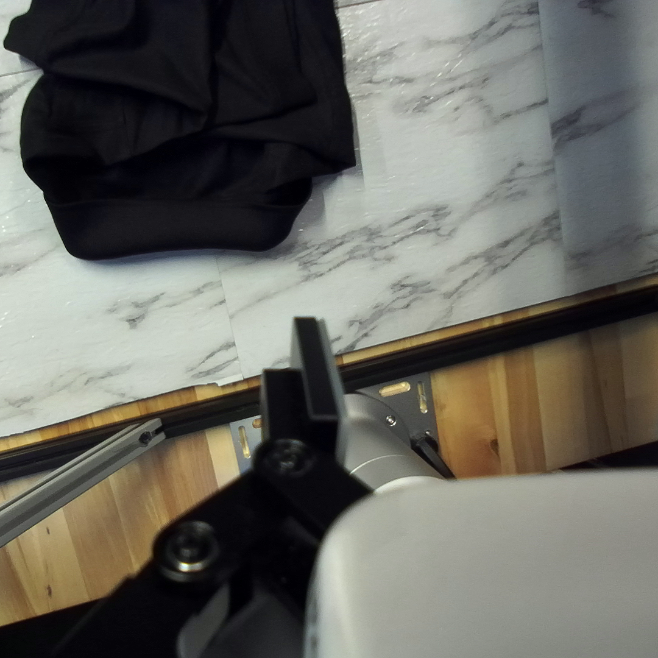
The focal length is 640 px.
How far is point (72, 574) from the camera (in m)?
0.572
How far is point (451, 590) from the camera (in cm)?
6.5
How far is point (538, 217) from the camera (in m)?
0.569
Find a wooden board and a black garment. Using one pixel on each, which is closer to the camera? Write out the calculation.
Wooden board: pixel (549, 405), depth ~ 61.2 cm
Black garment: pixel (187, 110), depth ~ 48.0 cm
Compare the depths: 48.0 < 61.2
Closer to the camera: black garment
